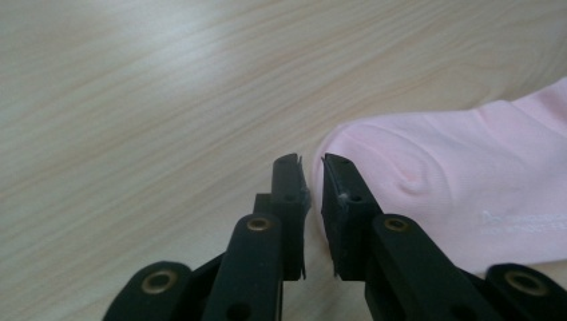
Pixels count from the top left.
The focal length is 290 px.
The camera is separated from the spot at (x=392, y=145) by 12.6 centimeters.
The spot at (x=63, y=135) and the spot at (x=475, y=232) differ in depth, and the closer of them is the spot at (x=475, y=232).
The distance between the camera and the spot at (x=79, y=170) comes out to 13.1 centimeters.
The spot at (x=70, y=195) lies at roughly 12.5 centimeters from the camera.
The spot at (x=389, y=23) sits 19.5 centimeters from the camera.
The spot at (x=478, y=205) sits 10.8 centimeters from the camera.
